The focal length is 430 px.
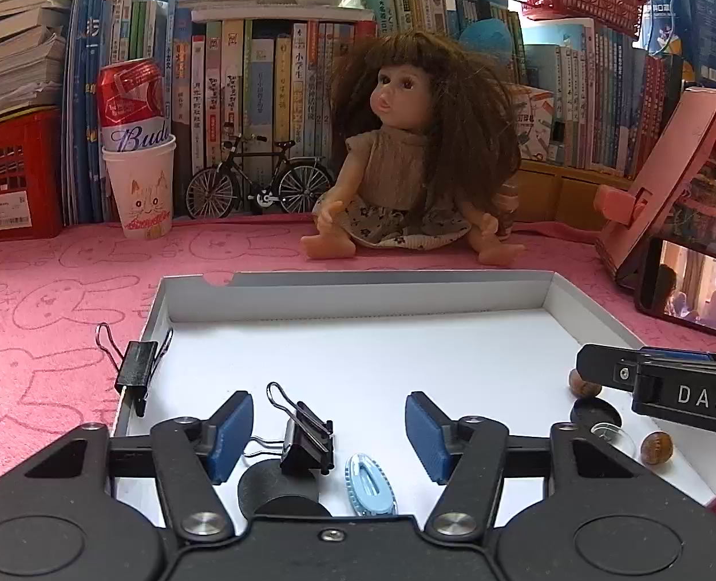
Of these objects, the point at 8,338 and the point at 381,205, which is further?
the point at 381,205

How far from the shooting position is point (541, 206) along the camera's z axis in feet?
1.760

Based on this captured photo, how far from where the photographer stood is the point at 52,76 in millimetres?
331

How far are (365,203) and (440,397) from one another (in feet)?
0.813

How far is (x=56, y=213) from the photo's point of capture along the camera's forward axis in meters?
0.399

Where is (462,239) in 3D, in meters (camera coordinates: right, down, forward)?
(0.111, -0.054, 0.441)

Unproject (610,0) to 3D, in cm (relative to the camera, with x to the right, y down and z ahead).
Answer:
(39.8, -44.5, 45.7)

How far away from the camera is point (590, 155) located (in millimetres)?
555

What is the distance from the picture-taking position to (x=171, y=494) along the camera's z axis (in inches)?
2.53

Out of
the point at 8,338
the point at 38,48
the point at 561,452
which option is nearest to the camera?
the point at 561,452

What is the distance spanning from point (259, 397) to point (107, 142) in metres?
0.302

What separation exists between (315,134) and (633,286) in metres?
0.397

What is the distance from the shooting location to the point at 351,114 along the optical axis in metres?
0.419

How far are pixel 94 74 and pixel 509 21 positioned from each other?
0.530 m

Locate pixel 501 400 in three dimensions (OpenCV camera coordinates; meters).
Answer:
(0.084, 0.064, 0.234)

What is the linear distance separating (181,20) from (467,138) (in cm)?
33.7

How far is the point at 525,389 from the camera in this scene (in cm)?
24.5

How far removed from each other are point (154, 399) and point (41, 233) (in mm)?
342

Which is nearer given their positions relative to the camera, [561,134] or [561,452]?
[561,452]

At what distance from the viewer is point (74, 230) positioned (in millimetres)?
413

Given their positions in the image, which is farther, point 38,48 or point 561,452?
point 38,48

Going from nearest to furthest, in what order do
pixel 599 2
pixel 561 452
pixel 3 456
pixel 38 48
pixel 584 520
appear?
pixel 584 520, pixel 561 452, pixel 3 456, pixel 38 48, pixel 599 2

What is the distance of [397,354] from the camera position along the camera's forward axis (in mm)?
265
